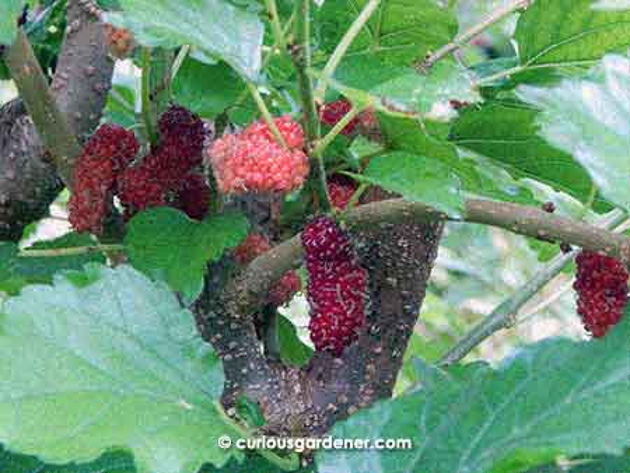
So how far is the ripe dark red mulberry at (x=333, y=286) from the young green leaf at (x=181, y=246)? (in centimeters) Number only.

4.9

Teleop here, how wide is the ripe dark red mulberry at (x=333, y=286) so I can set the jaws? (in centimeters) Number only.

1.3

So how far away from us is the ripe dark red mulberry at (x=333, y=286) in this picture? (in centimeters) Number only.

35.6

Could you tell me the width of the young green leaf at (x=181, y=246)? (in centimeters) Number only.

2.2

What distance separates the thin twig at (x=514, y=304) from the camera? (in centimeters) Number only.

44.1

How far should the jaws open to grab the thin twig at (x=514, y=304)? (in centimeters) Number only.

0.4

